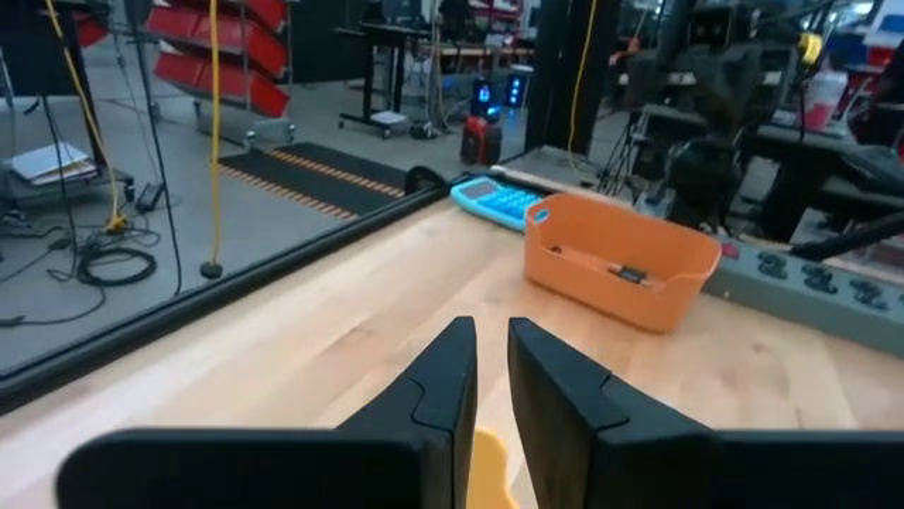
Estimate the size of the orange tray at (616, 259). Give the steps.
Real size ≈ 18.7 cm
Edges: (525, 232), (699, 290)
Size in pixels = √((699 - 525)² + (290 - 232)²) = 183 px
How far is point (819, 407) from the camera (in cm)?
41.0
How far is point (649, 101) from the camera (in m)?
0.525
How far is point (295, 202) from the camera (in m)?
2.709
